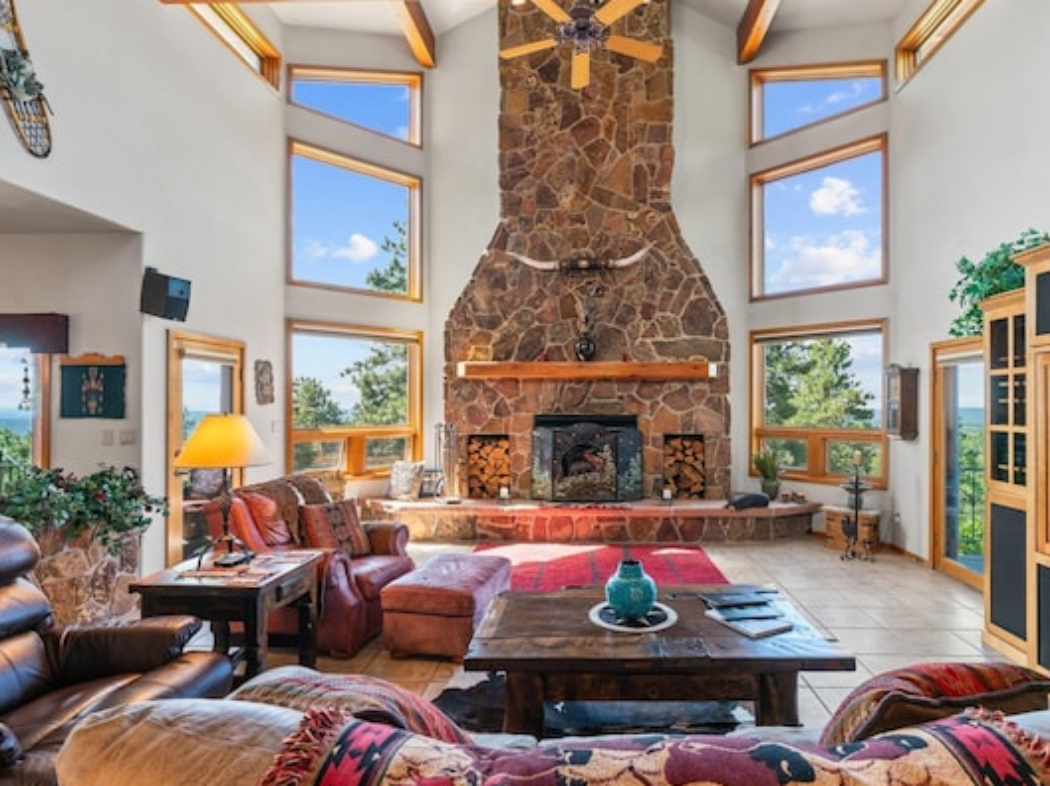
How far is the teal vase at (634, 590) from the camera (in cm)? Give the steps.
Opposite edges: (631, 558), (631, 622)
Physical span ≈ 26.6 cm
Span in the image = 622 − 558 = 64 px
Focal length ≈ 630 px
Depth = focal length × physical span ÷ span in the image = 630 × 26.6 ÷ 64 = 261.8 cm
